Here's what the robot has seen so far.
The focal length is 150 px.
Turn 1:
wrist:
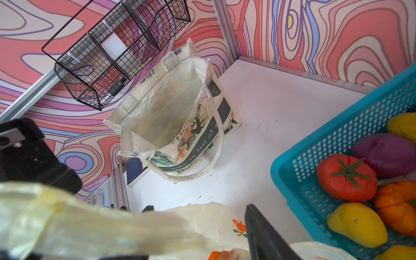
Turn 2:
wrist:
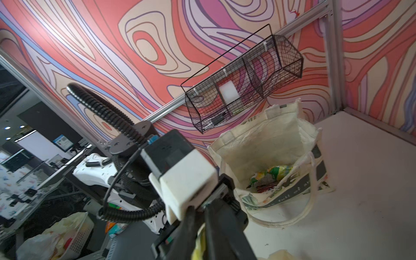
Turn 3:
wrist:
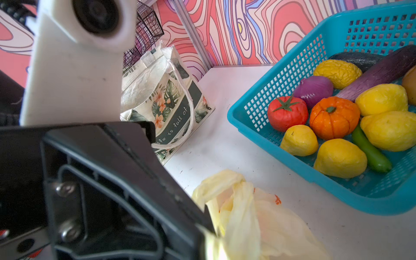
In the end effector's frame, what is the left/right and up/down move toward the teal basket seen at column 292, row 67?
Right by 228 millimetres, up by 55 millimetres.
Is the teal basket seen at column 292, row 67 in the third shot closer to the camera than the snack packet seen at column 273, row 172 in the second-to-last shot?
Yes.
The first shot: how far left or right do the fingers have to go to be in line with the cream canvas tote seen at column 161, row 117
Left by 112 millimetres.
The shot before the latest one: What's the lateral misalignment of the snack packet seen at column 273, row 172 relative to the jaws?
Right by 231 millimetres.
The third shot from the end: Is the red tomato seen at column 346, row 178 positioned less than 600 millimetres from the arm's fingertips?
Yes.
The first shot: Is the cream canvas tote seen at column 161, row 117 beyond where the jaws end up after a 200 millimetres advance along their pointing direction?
Yes.
